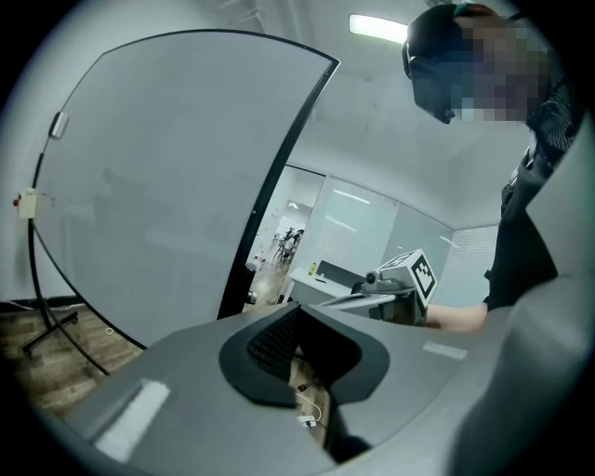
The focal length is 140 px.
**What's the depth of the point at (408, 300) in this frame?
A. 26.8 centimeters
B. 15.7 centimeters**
B.

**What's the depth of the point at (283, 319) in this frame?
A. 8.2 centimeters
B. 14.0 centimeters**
A.

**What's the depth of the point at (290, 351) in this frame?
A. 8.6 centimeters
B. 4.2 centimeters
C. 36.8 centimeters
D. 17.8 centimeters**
A.

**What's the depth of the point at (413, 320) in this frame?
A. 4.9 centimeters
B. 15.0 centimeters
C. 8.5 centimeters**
B.

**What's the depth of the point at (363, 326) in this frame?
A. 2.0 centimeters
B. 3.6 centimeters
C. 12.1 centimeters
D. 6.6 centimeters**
D.

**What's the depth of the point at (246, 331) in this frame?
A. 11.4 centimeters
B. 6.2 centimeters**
B.

